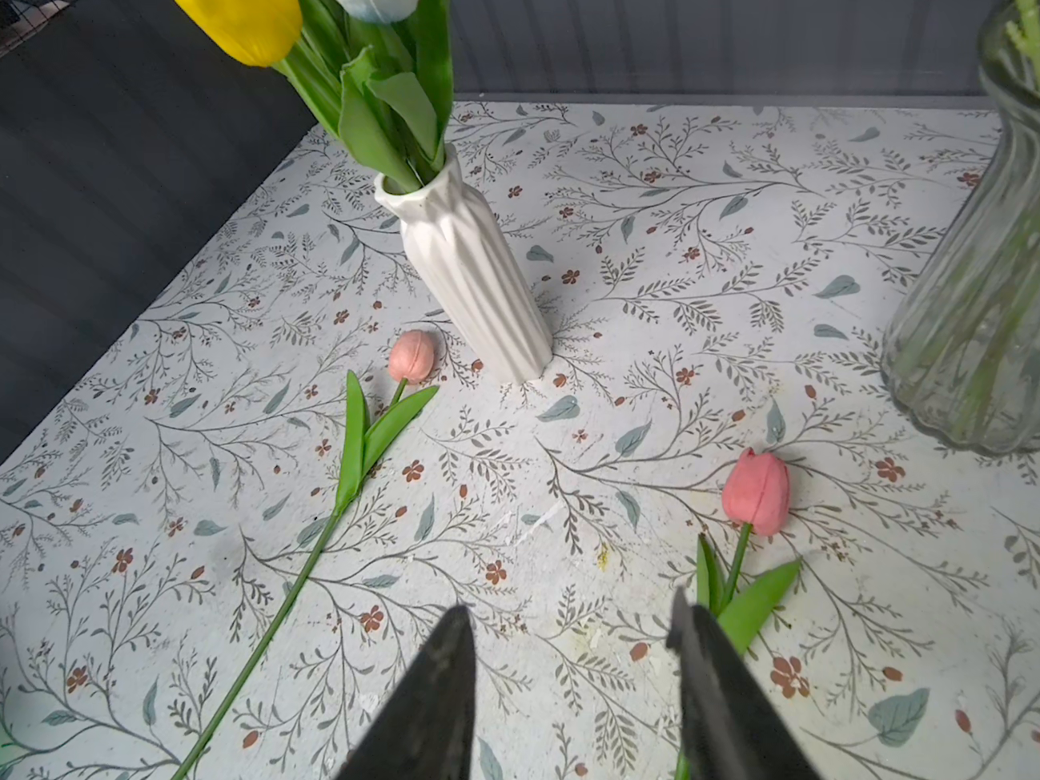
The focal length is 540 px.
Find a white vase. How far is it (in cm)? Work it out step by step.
Position in the image: (458, 252)
Edge pixels: (430, 290), (510, 248)
Apparent size = √((510 - 430)² + (290 - 248)²) = 90 px
True size ≈ 5.7 cm
Distance from the camera = focal length · true size / apparent size = 540 · 5.7 / 90 = 34.2 cm
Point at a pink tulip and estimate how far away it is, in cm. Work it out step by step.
Position in the image: (757, 492)
Edge pixels: (744, 522), (780, 459)
Apparent size = √((780 - 744)² + (522 - 459)²) = 73 px
True size ≈ 4.0 cm
Distance from the camera = focal length · true size / apparent size = 540 · 4.0 / 73 = 29.6 cm
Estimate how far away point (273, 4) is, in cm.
18.3
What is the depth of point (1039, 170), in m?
0.195
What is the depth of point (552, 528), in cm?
36.0
